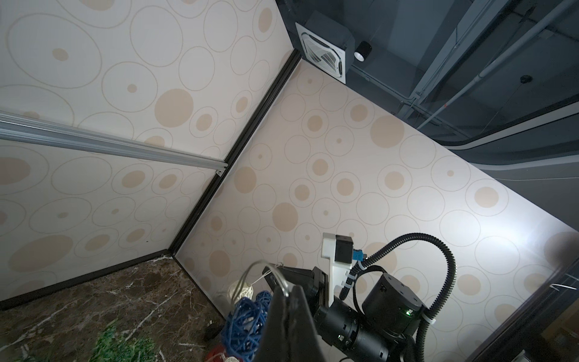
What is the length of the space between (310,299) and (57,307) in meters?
0.66

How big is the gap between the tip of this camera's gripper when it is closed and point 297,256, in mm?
707

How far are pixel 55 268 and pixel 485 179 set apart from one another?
123.8 cm

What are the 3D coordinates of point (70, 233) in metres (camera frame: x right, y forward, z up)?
(-0.562, 0.523, -0.128)

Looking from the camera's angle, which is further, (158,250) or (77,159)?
(158,250)

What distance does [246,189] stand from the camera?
0.84 metres

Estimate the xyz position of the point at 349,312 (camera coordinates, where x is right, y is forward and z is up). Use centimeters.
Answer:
(9.2, 29.6, -18.1)

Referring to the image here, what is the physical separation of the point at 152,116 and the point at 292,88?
0.50m

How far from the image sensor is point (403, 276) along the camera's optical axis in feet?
2.15

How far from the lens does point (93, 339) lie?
503 millimetres

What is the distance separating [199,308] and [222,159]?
53.4cm

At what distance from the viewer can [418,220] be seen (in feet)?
2.13

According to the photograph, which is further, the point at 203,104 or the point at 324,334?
the point at 203,104

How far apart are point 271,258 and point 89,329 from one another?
0.53 metres

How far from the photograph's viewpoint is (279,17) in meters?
0.63

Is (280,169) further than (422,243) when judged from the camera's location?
Yes

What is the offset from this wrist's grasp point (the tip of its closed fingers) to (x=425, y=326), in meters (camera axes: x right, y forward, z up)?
(0.186, 0.176, -0.132)

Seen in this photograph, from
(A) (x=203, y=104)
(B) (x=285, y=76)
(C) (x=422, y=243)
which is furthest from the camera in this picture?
(B) (x=285, y=76)

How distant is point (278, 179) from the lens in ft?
2.63

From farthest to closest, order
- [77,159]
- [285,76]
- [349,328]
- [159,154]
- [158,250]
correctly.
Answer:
1. [158,250]
2. [285,76]
3. [159,154]
4. [77,159]
5. [349,328]

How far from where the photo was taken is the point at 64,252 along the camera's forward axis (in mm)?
538

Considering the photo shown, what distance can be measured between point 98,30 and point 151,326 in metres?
0.70

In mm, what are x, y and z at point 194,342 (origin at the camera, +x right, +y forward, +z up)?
(-294, 644, -481)

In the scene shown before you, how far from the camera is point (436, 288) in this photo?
62.7 centimetres

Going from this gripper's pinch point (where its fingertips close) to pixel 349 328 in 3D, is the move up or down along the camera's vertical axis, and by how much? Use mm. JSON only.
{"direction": "down", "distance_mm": 143}

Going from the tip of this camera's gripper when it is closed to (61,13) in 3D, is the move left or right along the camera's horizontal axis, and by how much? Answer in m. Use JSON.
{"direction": "left", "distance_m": 0.336}

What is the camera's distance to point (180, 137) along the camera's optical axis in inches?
23.94
